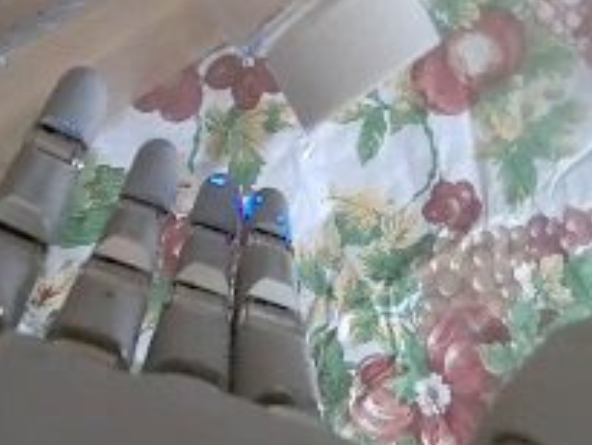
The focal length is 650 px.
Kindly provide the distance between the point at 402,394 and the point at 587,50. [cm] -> Looks like 28.9 cm.
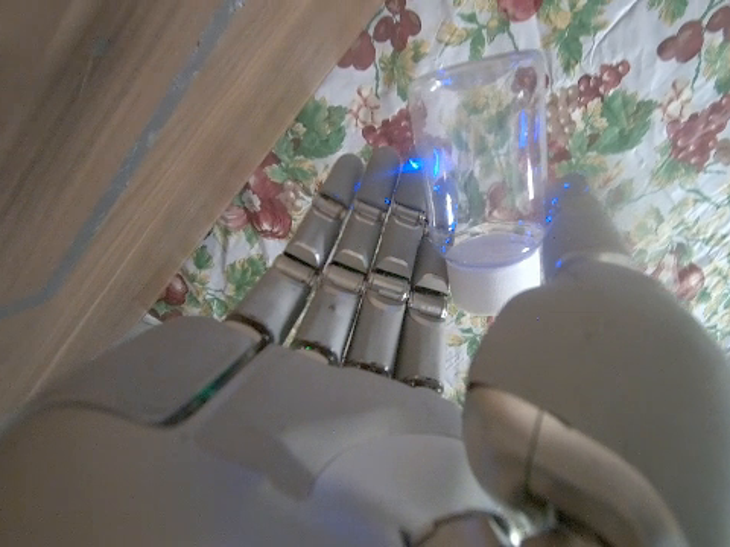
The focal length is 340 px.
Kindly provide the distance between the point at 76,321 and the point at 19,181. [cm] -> Looks like 25.0 cm.
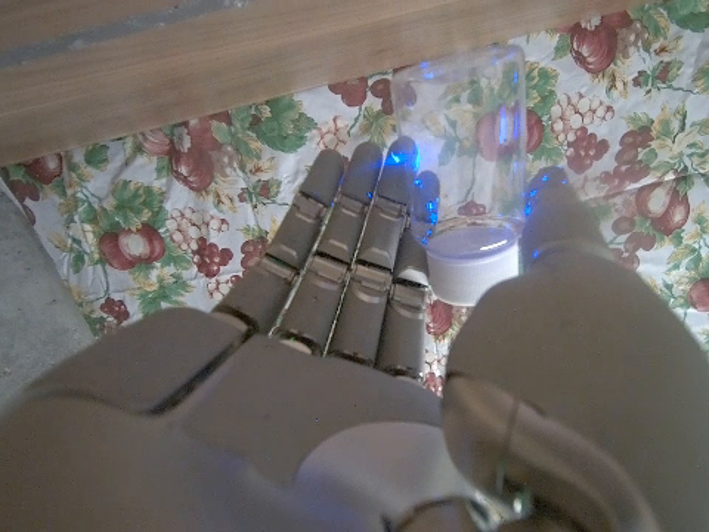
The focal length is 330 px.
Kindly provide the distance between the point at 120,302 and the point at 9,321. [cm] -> Looks like 13.1 cm.
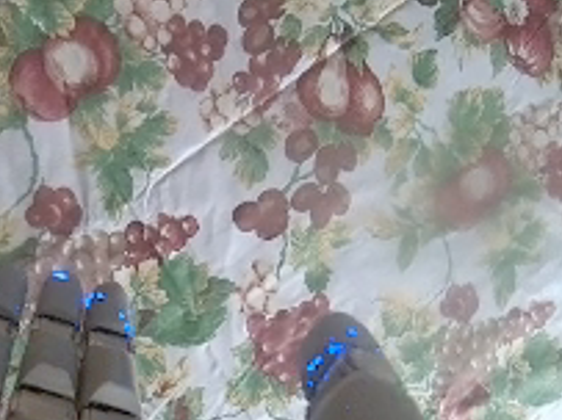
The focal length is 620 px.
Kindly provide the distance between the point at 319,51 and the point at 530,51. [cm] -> Looks like 24.2 cm.
